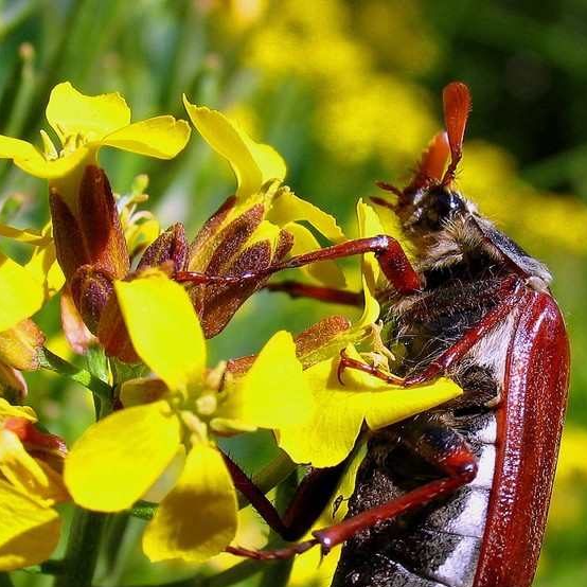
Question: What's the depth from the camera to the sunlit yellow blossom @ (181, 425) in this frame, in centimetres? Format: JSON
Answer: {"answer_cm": 8.6}

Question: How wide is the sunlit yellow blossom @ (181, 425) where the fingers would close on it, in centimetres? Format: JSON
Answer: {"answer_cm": 1.4}

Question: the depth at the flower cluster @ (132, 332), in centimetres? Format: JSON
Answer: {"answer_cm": 8.3}

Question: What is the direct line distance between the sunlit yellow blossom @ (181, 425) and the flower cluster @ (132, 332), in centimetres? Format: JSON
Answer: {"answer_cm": 0.6}

